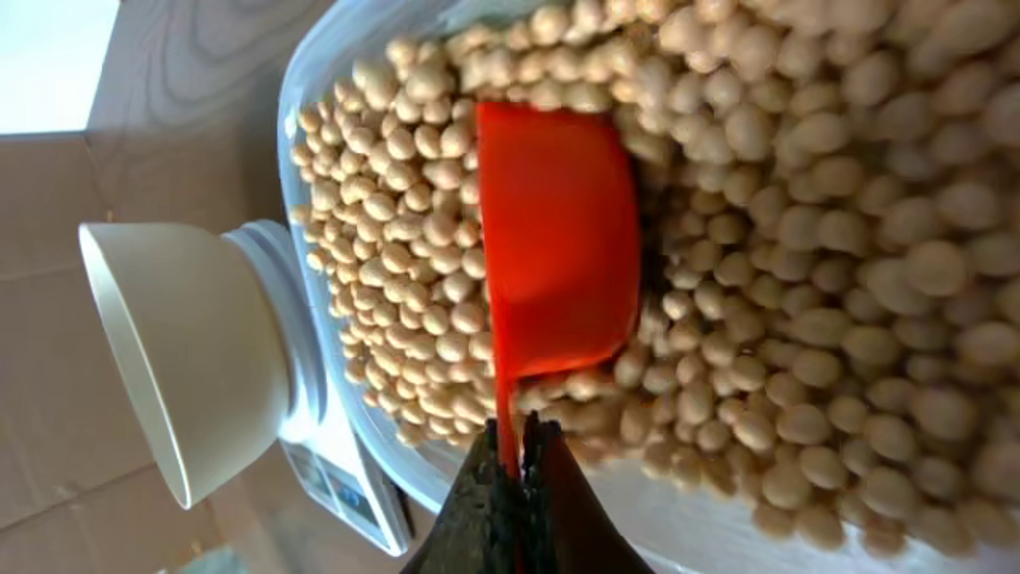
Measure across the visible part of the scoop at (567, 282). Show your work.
Physical size ≈ 2.7 cm
Opposite edges: (488, 289), (638, 277)
Apparent size = √((638 - 488)² + (289 - 277)²) = 150 px
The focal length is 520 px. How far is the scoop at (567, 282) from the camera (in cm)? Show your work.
Depth = focal length × physical size / apparent size = 520 × 2.7 / 150 = 9.4 cm
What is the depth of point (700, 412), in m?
0.093
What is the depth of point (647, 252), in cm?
9.8
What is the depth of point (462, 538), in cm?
6.3
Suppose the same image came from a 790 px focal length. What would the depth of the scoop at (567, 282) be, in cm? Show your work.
Depth = focal length × physical size / apparent size = 790 × 2.7 / 150 = 14.2 cm
